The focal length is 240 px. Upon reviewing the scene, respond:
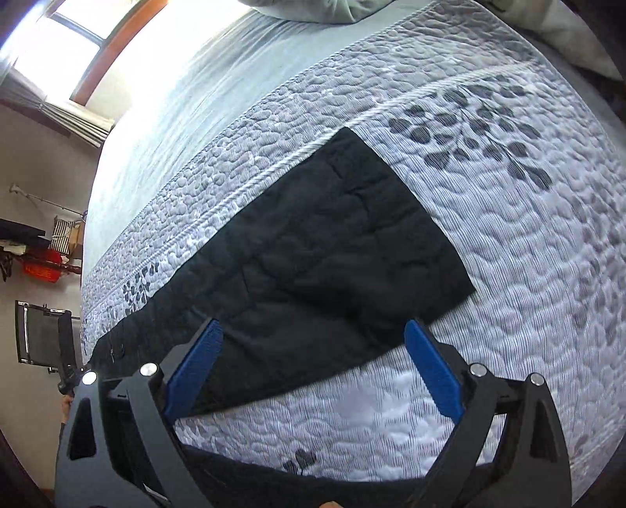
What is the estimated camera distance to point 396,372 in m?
0.162

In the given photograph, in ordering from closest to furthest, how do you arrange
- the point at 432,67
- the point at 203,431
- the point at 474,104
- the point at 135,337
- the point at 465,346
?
1. the point at 465,346
2. the point at 474,104
3. the point at 432,67
4. the point at 203,431
5. the point at 135,337

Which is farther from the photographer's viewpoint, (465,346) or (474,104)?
(474,104)

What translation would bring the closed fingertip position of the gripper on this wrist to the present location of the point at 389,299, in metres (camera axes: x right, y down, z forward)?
(0.054, -0.004, 0.041)

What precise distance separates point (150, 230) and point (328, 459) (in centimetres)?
46.8

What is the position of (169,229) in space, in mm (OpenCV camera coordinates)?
(-245, -44, 349)

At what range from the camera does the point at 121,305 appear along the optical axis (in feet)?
1.300

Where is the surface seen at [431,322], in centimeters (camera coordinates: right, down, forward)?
(8.7, 5.0, 15.8)

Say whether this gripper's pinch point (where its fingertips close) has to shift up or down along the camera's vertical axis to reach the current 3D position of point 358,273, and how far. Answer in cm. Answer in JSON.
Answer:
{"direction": "up", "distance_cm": 2.3}

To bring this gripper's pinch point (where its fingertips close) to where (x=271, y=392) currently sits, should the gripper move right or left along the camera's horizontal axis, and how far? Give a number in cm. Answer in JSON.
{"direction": "left", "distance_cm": 4.2}

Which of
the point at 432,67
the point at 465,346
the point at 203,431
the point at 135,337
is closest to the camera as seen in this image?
the point at 465,346

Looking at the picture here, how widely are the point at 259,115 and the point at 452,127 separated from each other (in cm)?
26.0

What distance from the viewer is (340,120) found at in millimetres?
232

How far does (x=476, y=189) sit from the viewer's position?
16.1 centimetres

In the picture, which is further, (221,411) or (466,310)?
(221,411)

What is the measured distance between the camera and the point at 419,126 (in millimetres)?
192

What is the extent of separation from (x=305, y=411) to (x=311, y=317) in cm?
9.0

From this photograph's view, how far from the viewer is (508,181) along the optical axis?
147 mm

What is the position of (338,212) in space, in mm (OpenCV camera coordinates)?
(20, -38, 204)

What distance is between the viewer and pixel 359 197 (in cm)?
19.7

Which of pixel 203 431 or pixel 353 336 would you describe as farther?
pixel 203 431

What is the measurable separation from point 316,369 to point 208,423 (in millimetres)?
183

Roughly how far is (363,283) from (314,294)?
43 mm

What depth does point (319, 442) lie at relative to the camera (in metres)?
0.170

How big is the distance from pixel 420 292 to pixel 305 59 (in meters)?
0.380

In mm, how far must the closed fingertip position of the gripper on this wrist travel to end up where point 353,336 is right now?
64

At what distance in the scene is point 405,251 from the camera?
0.172 meters
